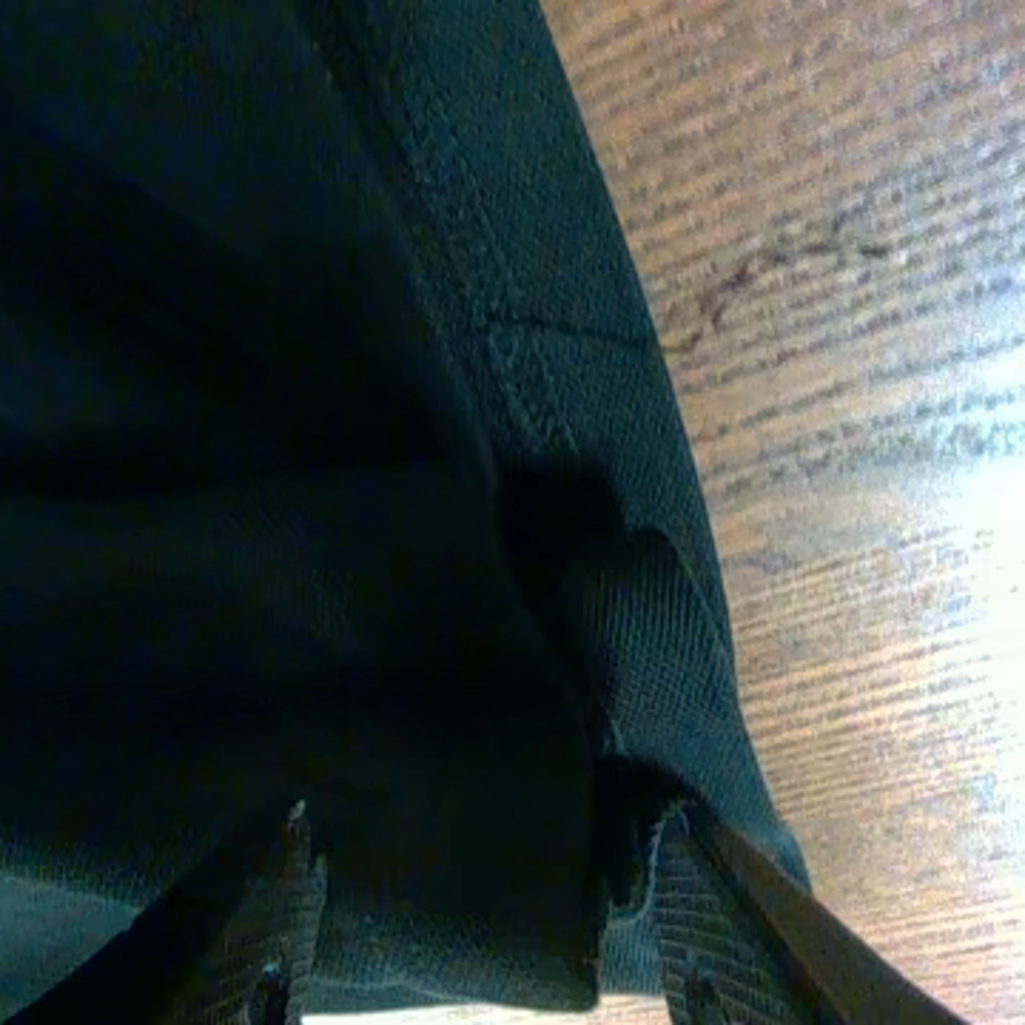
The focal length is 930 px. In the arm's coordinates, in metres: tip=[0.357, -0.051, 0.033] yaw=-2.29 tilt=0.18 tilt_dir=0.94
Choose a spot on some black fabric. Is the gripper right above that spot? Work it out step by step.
Black fabric: at (140, 496)
Spot straight below the gripper: (525, 675)
Gap right in the picture ≈ -0.054 m
Gap up in the picture ≈ 0.019 m
Picture right, in the arm's axes = (cos(yaw), sin(yaw)) = (cos(-2.29), sin(-2.29)) = (-0.659, -0.752)
Picture up, in the arm's axes = (-sin(yaw), cos(yaw)) = (0.752, -0.659)
Move = gap right × picture right + gap up × picture up = -0.054 × (-0.659, -0.752) + 0.019 × (0.752, -0.659) = (0.050, 0.028) m
Goal = tip + move = (0.357, -0.051) + (0.050, 0.028) = (0.407, -0.023) m
Distance to move = √(0.050² + 0.028²) = 0.057 m
Lined up (within 0.02 m)? 0.057 ≥ 0.02, so no
